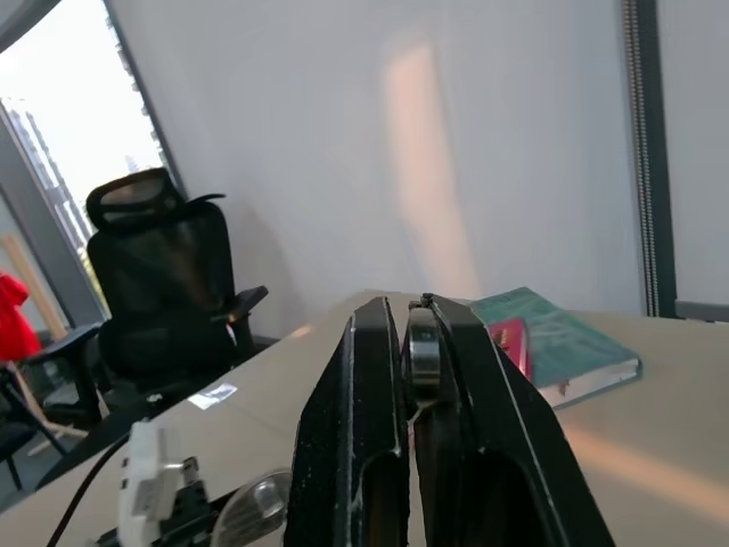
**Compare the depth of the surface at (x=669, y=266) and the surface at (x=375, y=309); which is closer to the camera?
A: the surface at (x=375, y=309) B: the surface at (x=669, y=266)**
A: the surface at (x=375, y=309)

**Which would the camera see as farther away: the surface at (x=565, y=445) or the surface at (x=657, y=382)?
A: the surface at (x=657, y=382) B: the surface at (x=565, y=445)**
A: the surface at (x=657, y=382)

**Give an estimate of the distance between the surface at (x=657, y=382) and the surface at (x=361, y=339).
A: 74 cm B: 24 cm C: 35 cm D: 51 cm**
D: 51 cm

